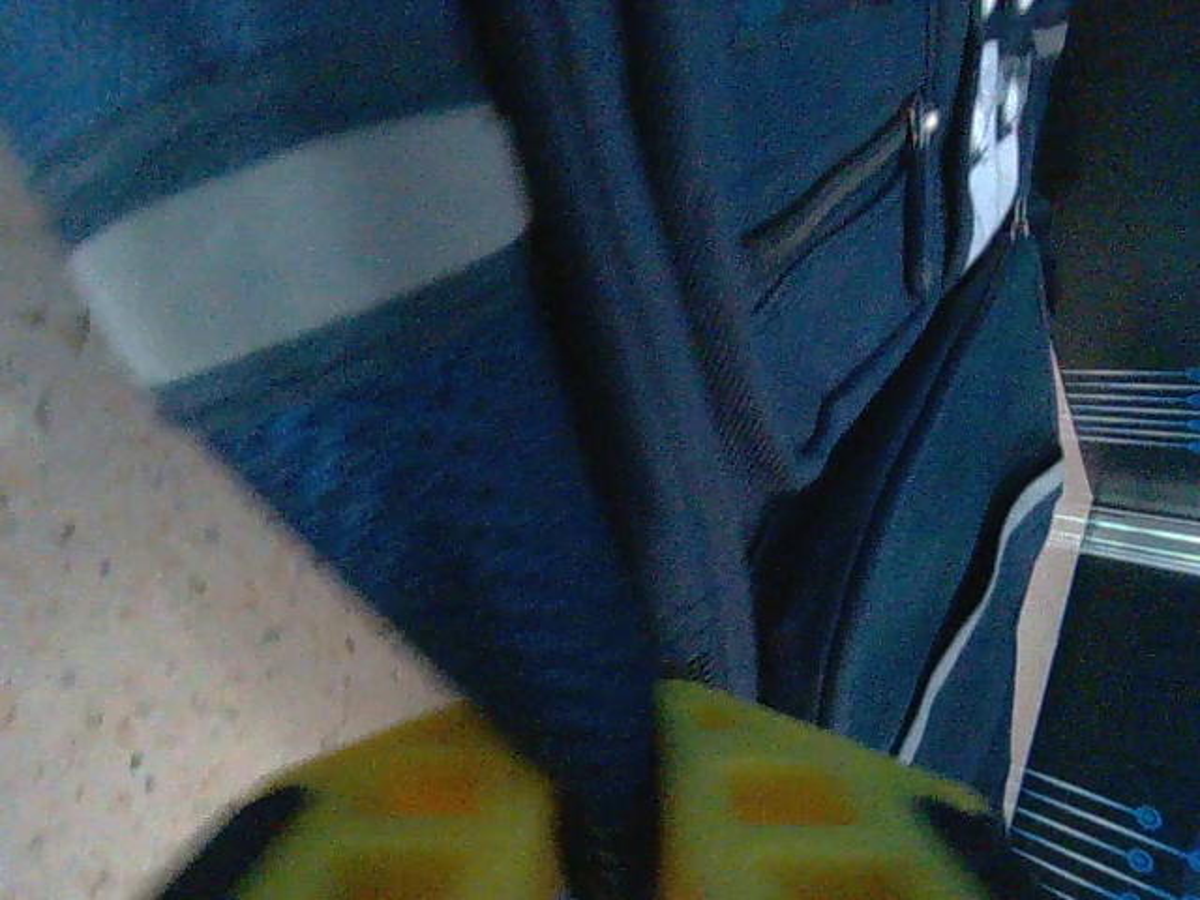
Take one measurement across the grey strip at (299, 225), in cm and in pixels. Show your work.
Physical span ≈ 1.6 cm
Edge pixels: (274, 160), (335, 319)
Apparent span = √((335 - 274)² + (319 - 160)²) = 170 px
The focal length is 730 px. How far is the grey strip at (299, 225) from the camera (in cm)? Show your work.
Distance = focal length · physical span / apparent span = 730 · 1.6 / 170 = 6.9 cm
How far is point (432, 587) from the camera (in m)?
0.07
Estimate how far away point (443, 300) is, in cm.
7.8
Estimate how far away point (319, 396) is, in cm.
7.4
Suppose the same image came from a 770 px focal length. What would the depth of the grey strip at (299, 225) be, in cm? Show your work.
Distance = focal length · physical span / apparent span = 770 · 1.6 / 170 = 7.2 cm
